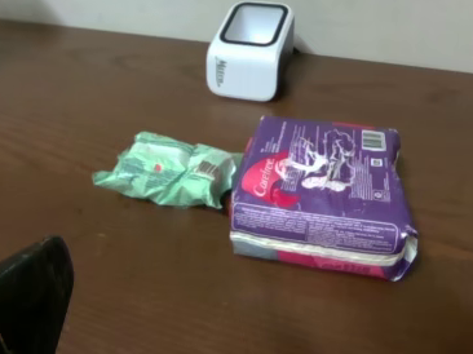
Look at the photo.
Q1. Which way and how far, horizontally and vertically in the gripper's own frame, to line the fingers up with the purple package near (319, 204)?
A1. Go 2.7 cm to the right and 9.3 cm down.

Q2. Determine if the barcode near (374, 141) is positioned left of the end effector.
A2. nope

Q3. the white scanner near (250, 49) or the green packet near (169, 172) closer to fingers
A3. The closer one is the green packet.

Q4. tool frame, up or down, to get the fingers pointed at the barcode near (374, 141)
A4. In the tool frame, pointing straight at the barcode near (374, 141) requires the gripper to move down.

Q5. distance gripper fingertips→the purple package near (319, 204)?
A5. It measures 18.3 cm.

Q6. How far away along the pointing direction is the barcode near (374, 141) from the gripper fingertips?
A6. Approx. 22.4 cm.

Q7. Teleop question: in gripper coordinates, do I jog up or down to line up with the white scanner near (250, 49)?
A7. In gripper coordinates, the vertical direction toward the white scanner near (250, 49) is down.

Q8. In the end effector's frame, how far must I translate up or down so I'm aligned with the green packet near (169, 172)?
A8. The up/down move of the end effector in its own frame that lines it up with the green packet near (169, 172) is 10.8 cm down.

